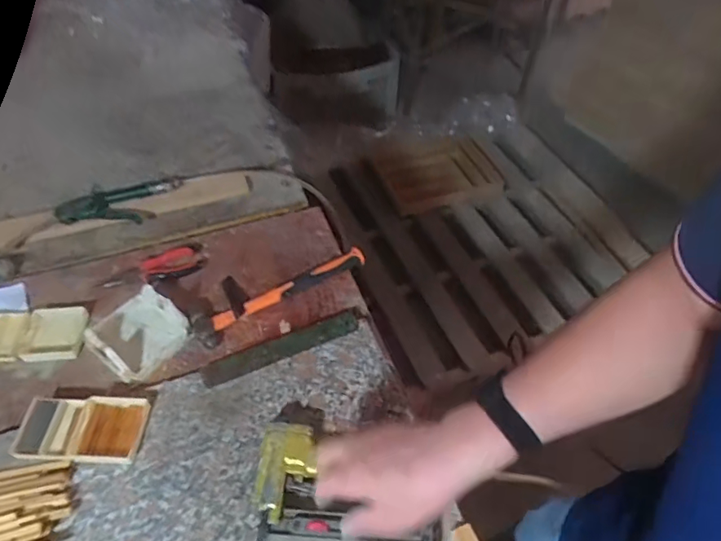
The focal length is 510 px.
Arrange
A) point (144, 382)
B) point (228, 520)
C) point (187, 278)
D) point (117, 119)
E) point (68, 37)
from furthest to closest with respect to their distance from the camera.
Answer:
point (68, 37) > point (117, 119) > point (187, 278) > point (144, 382) > point (228, 520)

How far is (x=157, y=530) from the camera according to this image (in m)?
0.559

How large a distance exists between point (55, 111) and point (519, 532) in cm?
106.3

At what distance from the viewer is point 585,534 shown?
1.561 feet

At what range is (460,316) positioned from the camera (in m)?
1.725

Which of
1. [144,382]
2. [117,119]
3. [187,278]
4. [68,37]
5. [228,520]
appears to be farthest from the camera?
[68,37]

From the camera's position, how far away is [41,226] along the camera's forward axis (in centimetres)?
82.7

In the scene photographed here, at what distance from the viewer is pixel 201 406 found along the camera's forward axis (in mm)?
650

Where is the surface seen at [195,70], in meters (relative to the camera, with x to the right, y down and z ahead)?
(-0.398, -0.482, 1.229)

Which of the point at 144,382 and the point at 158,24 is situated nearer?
the point at 144,382

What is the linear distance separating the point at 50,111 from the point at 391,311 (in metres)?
1.104

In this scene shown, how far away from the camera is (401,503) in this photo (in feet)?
1.469

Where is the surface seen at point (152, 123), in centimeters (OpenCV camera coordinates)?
(-42.3, -30.0, 104.0)

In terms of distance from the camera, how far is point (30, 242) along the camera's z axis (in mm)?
827

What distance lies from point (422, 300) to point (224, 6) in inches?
42.20

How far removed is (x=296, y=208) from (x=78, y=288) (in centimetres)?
37.0

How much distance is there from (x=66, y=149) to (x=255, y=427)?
66.8 centimetres

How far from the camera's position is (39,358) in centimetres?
69.7

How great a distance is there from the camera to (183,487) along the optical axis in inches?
23.11

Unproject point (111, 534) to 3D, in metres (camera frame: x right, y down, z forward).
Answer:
(-0.272, 0.288, 0.556)

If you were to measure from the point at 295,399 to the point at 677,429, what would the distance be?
0.424 metres

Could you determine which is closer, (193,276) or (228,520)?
(228,520)

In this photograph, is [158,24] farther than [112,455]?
Yes
